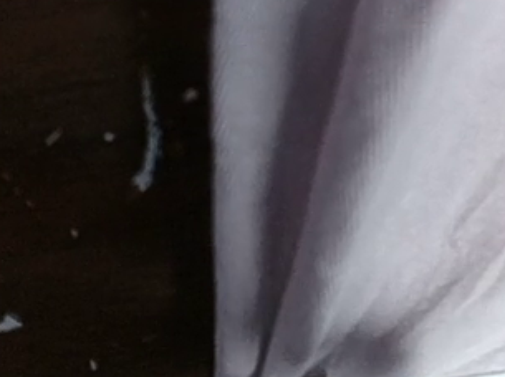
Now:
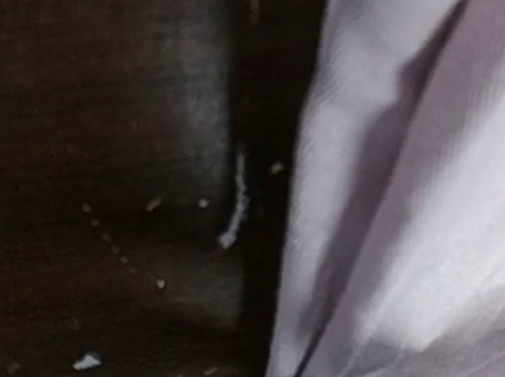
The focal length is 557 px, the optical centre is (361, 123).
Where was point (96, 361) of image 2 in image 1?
[18, 323]
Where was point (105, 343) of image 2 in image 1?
[24, 301]
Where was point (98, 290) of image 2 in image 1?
[6, 238]
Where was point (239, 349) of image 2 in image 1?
[177, 313]
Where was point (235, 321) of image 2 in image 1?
[167, 279]
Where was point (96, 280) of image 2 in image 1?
[2, 227]
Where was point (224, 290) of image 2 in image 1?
[148, 241]
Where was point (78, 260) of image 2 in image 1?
out of view
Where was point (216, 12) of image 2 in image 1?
out of view
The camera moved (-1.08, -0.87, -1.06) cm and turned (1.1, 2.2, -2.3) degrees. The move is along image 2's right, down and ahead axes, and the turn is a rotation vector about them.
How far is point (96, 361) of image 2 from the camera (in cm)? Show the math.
Same point in image 1: (18, 323)
Lens distortion: too large to triangulate
Depth by eye ≈ 7.0 cm
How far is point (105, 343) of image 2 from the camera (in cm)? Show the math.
Same point in image 1: (24, 301)
Lens distortion: too large to triangulate
Depth by eye ≈ 7.0 cm
